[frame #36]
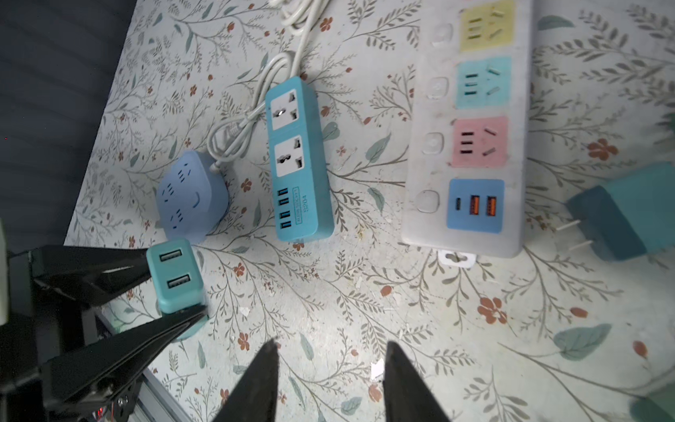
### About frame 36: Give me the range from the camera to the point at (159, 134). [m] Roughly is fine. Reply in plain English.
The depth is 0.43 m.

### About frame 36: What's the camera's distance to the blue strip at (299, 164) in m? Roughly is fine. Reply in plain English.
Roughly 0.26 m from the viewpoint.

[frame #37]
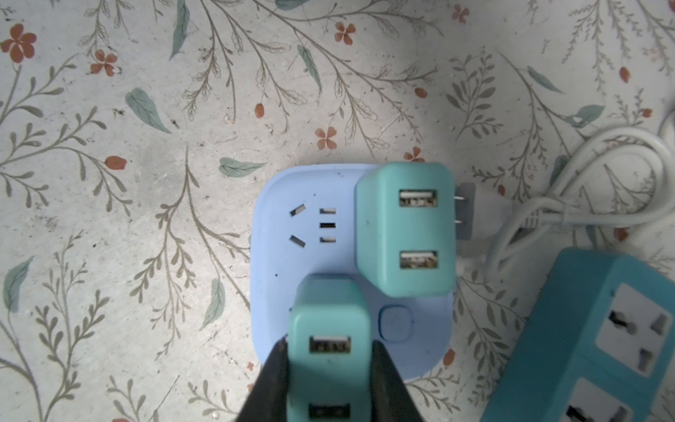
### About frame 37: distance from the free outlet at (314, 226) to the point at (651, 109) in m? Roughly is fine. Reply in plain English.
0.24 m or so.

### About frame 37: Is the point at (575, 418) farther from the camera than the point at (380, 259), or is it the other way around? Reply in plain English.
Farther: the point at (575, 418)

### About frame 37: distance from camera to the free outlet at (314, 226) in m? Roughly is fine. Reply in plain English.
Roughly 0.13 m from the viewpoint.

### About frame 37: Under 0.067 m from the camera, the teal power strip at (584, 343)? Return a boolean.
false

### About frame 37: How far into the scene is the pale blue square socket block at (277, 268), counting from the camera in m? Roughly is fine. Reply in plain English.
Estimated at 0.13 m.

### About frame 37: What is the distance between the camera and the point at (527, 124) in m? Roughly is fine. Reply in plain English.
Around 0.17 m.

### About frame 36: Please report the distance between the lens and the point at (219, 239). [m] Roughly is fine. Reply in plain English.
The depth is 0.34 m.

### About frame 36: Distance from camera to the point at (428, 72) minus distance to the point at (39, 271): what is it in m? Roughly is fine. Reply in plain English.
The point at (428, 72) sits 0.06 m further back.

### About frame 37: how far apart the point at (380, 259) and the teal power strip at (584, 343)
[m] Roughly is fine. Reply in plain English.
About 0.13 m.

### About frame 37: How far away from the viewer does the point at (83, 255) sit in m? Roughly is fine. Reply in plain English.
0.15 m from the camera.

